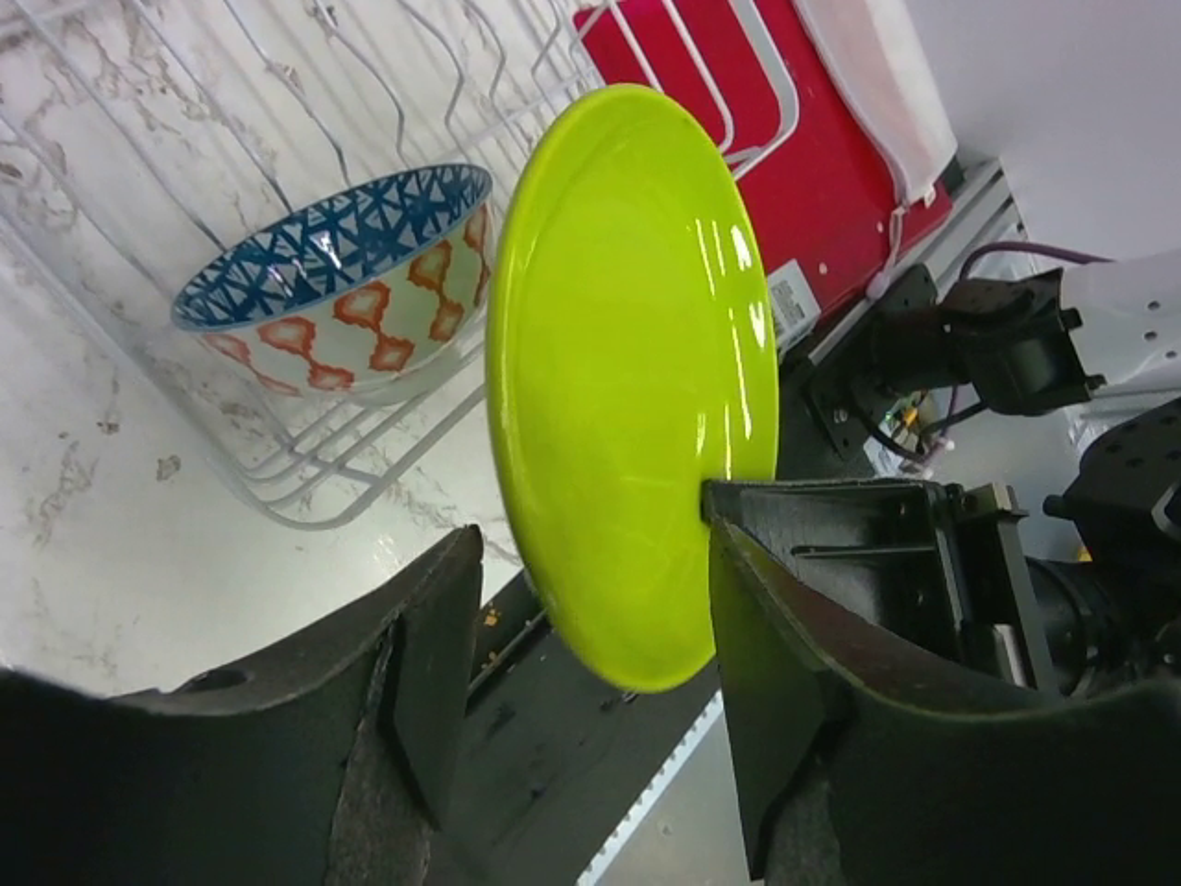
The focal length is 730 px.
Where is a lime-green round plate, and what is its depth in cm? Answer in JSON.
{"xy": [633, 386], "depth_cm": 20.7}
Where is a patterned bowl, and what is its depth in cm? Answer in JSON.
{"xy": [355, 290], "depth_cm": 20.4}
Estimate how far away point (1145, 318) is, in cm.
40.2
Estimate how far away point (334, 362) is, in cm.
22.0
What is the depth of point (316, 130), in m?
0.326
